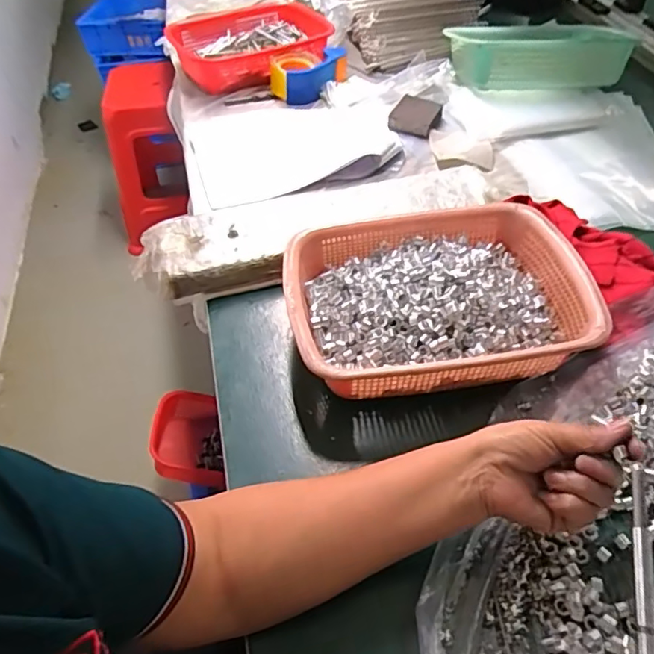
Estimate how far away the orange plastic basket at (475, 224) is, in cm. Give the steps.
Edges: (289, 323), (593, 277)
Physical span ≈ 32.3 cm
Span in pixels = √((593 − 289)² + (323 − 277)²) = 307 px
Focal length ≈ 550 px
Depth = focal length × physical span / span in pixels = 550 × 32.3 / 307 = 57.9 cm
